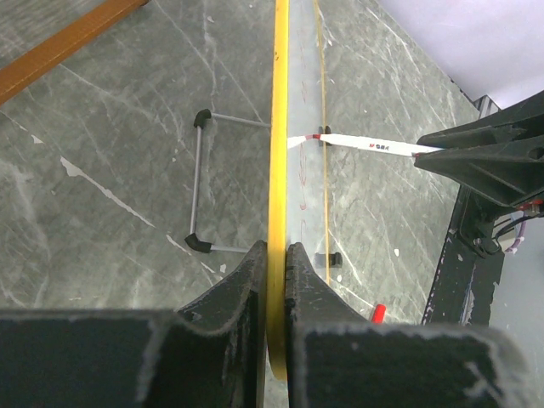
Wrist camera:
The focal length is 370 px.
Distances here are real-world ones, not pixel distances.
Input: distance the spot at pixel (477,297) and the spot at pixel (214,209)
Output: roughly 409 mm
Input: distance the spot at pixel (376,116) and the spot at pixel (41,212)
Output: roughly 450 mm
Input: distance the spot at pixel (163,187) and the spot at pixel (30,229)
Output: roughly 115 mm
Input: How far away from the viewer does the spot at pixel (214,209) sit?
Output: roughly 386 mm
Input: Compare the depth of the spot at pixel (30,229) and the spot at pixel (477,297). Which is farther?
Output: the spot at pixel (477,297)
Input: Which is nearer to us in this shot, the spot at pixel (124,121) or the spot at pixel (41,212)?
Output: the spot at pixel (41,212)
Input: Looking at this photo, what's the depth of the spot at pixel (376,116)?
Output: roughly 557 mm
